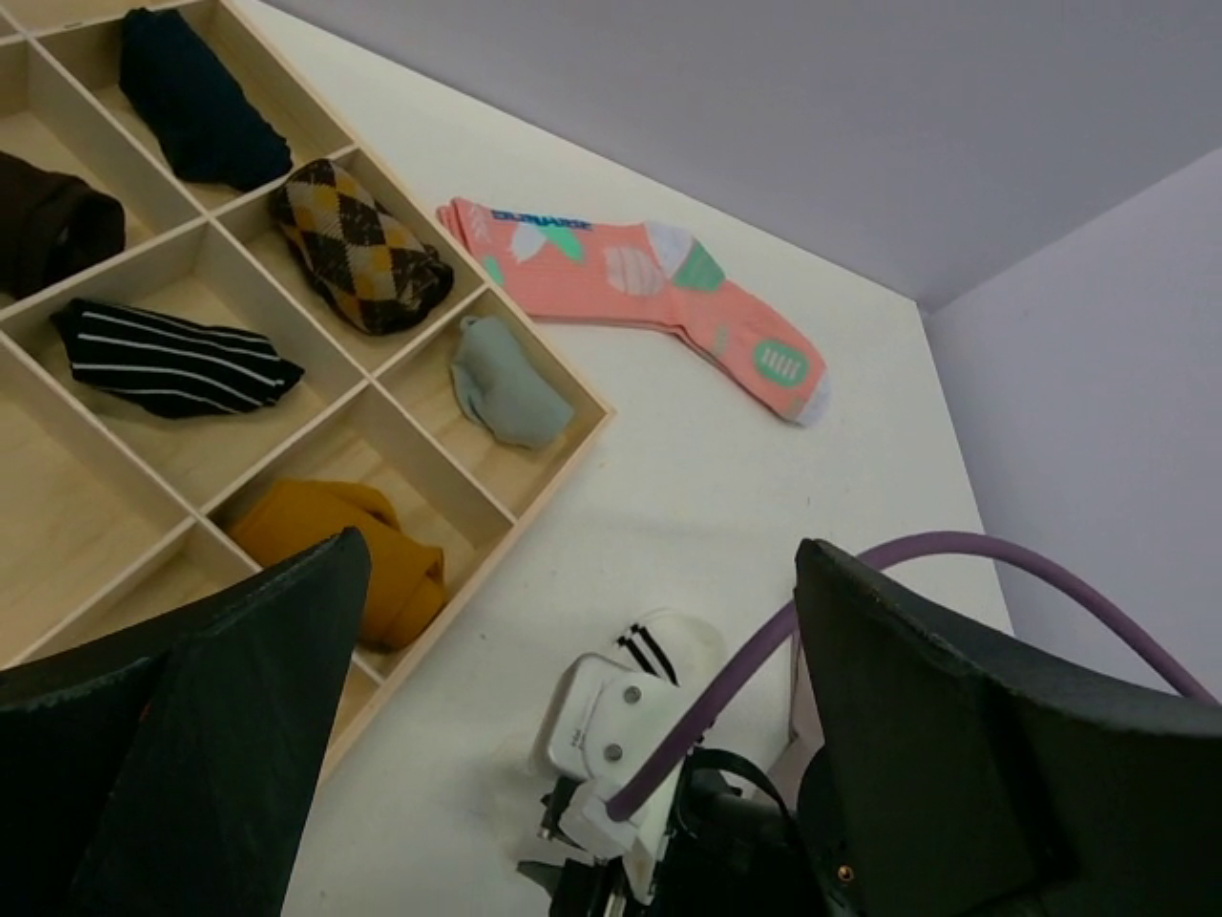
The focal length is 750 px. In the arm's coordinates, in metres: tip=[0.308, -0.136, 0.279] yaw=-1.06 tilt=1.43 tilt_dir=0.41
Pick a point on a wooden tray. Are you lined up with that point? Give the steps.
Wooden tray: at (121, 497)
Spot straight below the gripper: (254, 729)
Offset right in the image ≈ -0.081 m
Offset up in the image ≈ 0.091 m
Image right, in the arm's axes = (cos(yaw), sin(yaw)) = (cos(-1.06), sin(-1.06)) = (0.489, -0.872)
Image up, in the arm's axes = (-sin(yaw), cos(yaw)) = (0.872, 0.489)
Move = offset right × image right + offset up × image up = -0.081 × (0.489, -0.872) + 0.091 × (0.872, 0.489) = (0.040, 0.115) m
Target = tip + move = (0.308, -0.136) + (0.040, 0.115) = (0.348, -0.021) m
Length of the move = √(0.040² + 0.115²) = 0.122 m
Lined up (within 0.02 m)? 0.122 ≥ 0.02, so no
